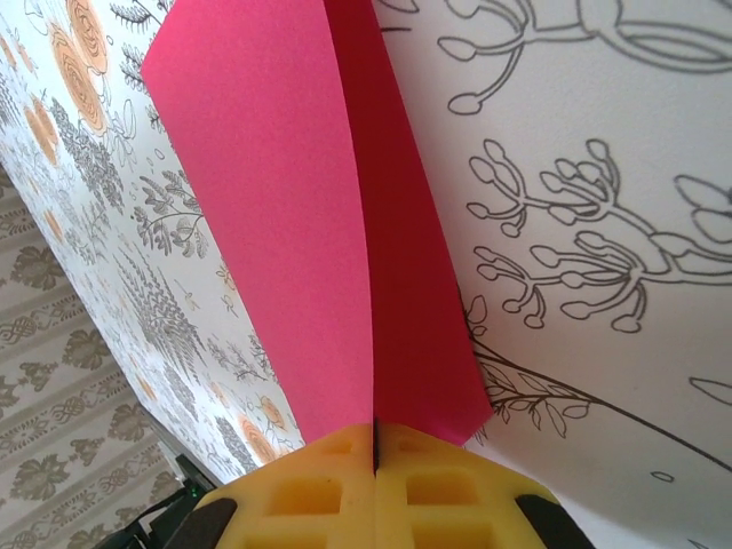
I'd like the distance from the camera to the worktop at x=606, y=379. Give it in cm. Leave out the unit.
6.6
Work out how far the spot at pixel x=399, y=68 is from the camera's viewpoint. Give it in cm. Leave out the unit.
6.8
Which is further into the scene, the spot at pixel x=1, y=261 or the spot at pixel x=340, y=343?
spot at pixel x=1, y=261
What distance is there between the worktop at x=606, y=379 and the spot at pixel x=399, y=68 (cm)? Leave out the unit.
5.6
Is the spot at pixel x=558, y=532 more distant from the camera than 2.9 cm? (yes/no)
Yes.
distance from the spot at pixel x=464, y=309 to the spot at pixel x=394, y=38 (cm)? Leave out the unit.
4.6
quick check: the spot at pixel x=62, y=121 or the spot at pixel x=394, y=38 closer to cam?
spot at pixel x=394, y=38
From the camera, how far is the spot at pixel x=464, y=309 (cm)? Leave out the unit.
8.1
